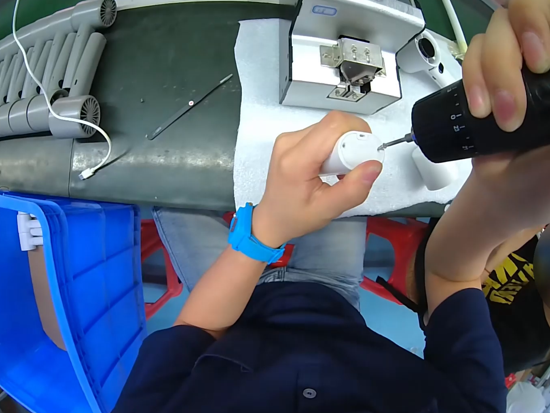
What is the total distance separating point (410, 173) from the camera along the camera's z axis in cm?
31.3

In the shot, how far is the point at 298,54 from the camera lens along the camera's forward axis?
20.9cm

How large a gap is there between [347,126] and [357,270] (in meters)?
0.432

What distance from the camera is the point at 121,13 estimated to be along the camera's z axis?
0.249 meters

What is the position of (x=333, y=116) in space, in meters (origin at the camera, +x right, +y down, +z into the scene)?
(0.036, -0.053, 0.138)

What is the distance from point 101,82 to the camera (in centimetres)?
25.9

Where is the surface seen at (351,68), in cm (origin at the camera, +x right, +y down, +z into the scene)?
(7.6, -13.0, 20.6)

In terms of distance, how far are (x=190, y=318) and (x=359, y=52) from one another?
1.166 feet

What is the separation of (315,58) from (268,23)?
129mm

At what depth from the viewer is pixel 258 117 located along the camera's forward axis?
28.0cm

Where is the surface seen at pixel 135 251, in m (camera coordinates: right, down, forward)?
(-0.339, 0.115, 0.537)

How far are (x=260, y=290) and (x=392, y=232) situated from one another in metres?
0.785

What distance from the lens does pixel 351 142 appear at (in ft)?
0.457

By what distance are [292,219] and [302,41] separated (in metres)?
0.174

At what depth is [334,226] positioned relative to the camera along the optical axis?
1.639 ft

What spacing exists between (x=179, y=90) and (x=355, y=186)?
9.87 inches

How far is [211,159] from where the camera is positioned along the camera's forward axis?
0.287m

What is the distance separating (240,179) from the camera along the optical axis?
28.5cm
